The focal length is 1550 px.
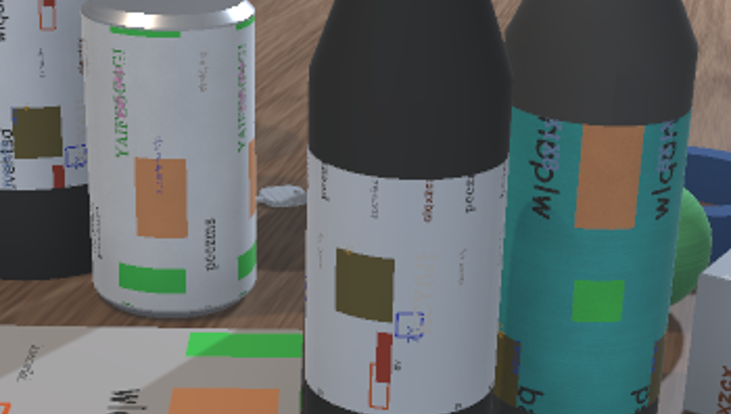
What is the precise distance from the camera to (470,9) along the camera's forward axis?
432 mm

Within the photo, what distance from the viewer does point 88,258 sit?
25.92 inches

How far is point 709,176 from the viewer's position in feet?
2.502

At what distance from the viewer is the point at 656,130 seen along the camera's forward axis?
0.483 meters

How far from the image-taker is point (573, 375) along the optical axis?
0.508 meters

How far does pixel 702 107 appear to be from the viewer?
92.7cm

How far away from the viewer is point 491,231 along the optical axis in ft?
1.486

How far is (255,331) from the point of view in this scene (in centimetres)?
55.7
